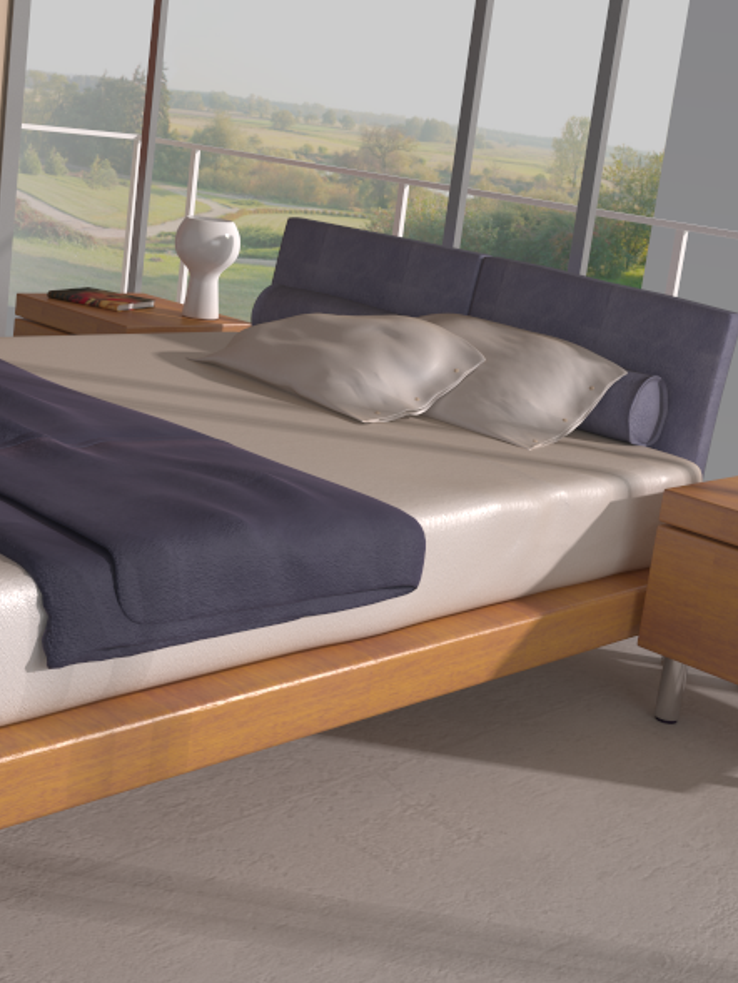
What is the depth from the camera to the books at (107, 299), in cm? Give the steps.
Edges: (49, 291), (152, 307)
Physical span across the view ≈ 36.7 cm
Span in the image = √((152 − 49)² + (307 − 291)²) = 104 px
Focal length ≈ 1480 px
Distance from the camera = focal length × physical span / span in the image = 1480 × 36.7 / 104 = 522.3 cm
